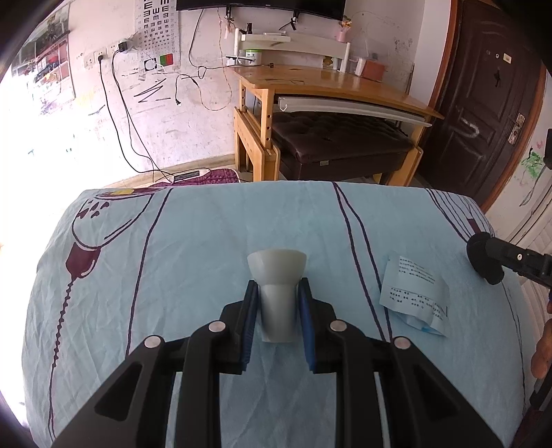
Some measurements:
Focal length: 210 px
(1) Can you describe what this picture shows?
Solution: Black gripper fingers reach over a table with a light blue patterned cloth toward a pale object with a wide top, with a crumpled light blue and white item to the right and a wooden desk and padded bench in the background.
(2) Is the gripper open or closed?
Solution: The gripper looks partly open, with a gap between its fingers.
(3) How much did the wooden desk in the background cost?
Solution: Can't tell from the photo.
(4) The surface at column 229, row 343 vs the point located at column 277, row 276, which is nearer the lens?
Solution: the surface at column 229, row 343
(5) Roughly how far is the surface at column 107, row 208 from the surface at column 153, row 273 in the actual scene? No need to be exact.
Solution: approx. 10 centimetres
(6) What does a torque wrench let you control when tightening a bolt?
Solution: The amount of torque applied.
